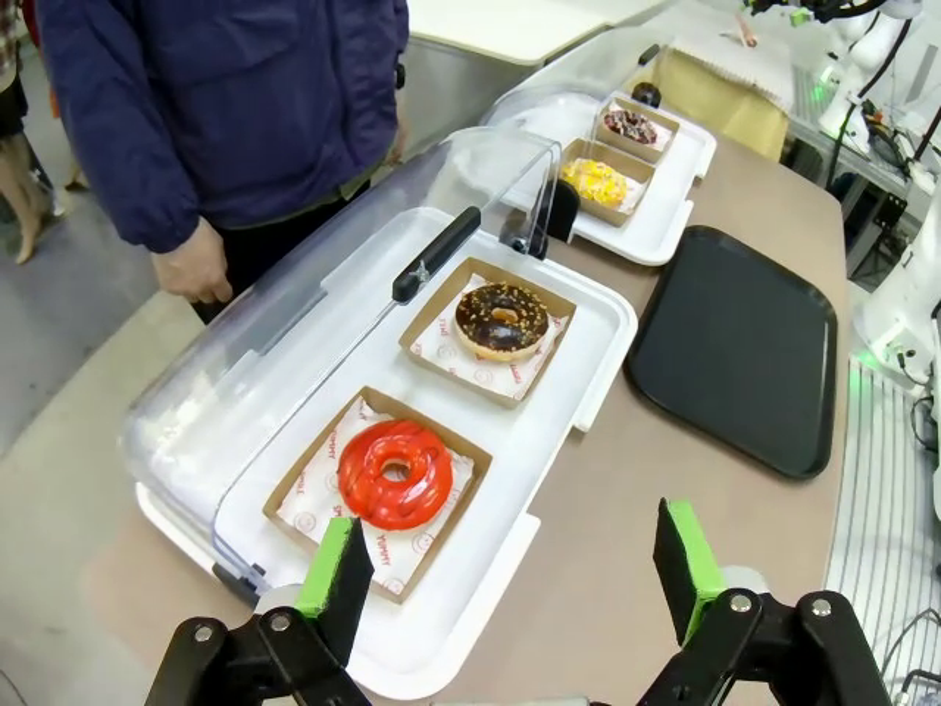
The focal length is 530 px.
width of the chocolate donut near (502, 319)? Roughly 4in.
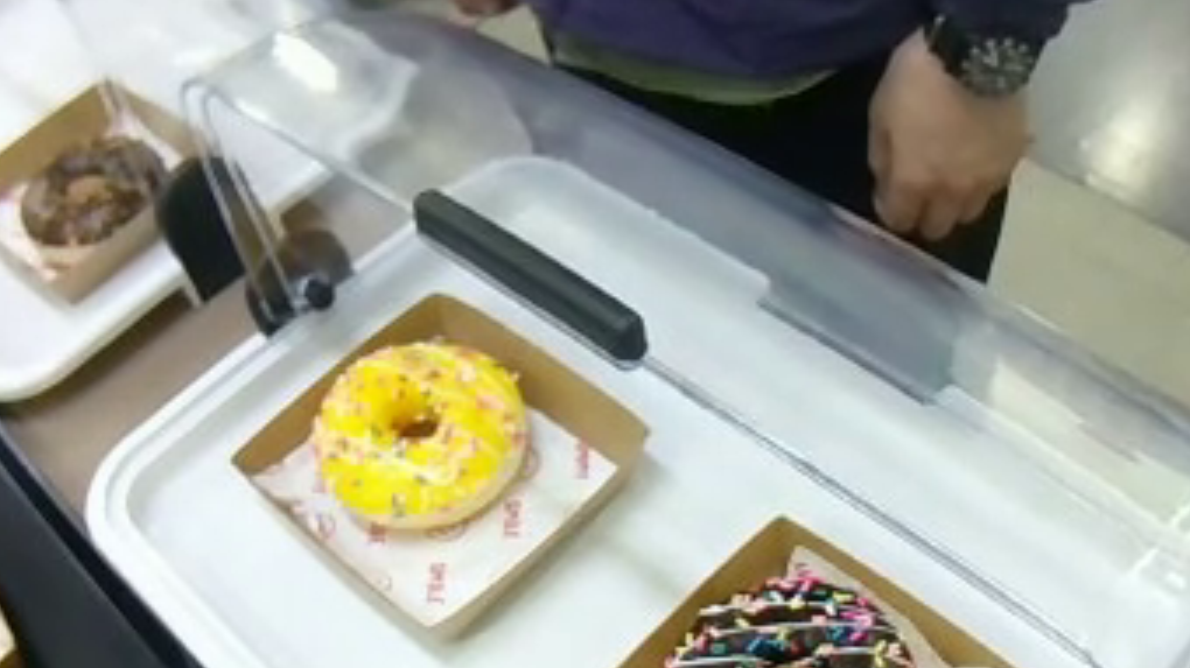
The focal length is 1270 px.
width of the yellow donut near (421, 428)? Roughly 4in.
